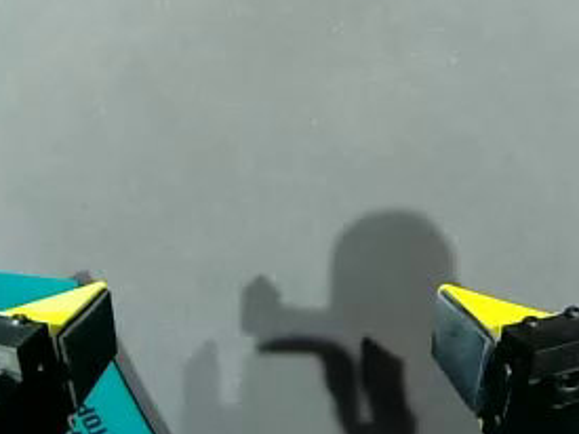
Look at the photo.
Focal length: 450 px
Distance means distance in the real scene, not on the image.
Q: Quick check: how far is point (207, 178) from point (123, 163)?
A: approx. 6.3cm
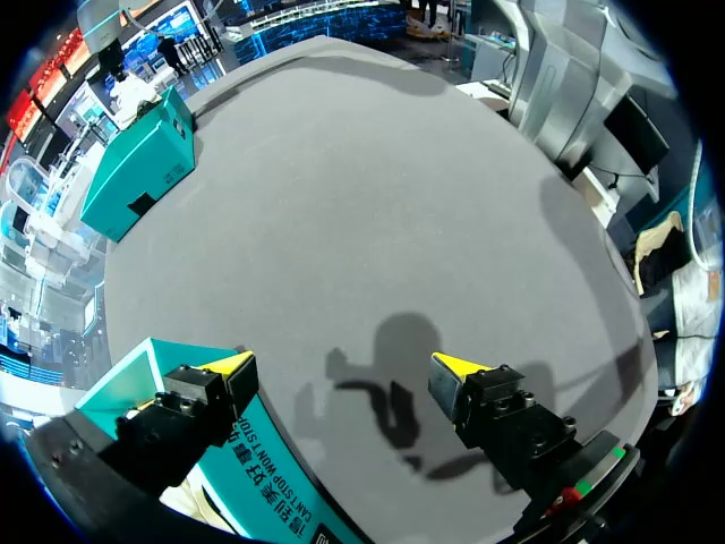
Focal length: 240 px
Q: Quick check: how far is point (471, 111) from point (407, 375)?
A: approx. 49.0cm
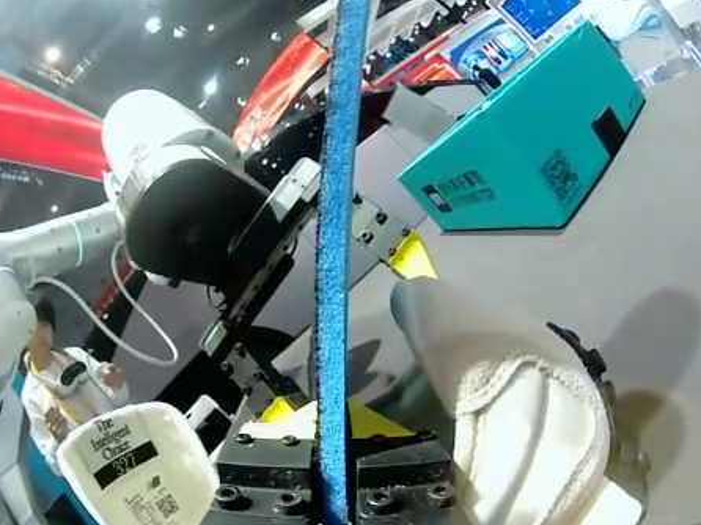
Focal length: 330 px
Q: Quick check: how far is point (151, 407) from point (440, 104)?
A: approx. 293.2cm
